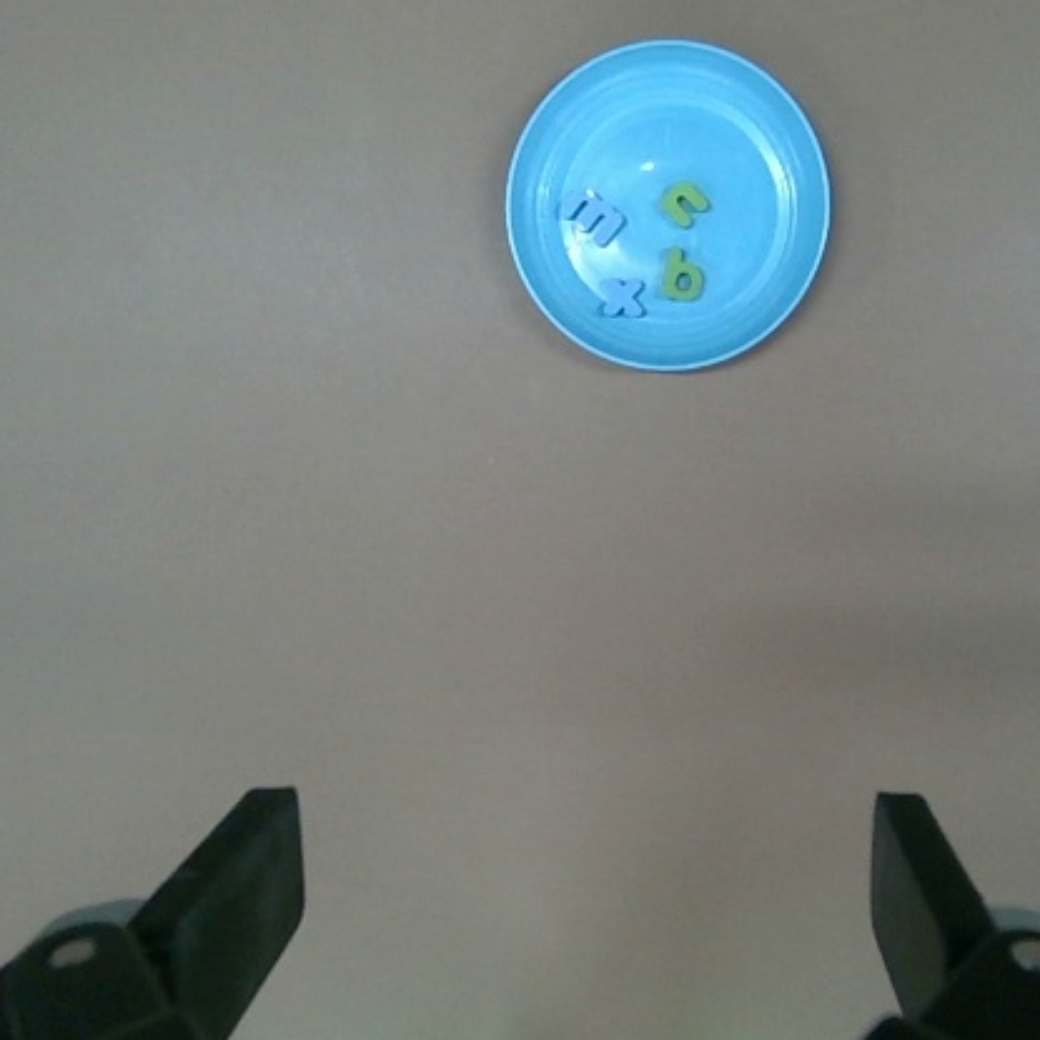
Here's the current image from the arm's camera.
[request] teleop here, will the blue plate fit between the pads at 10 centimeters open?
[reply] no
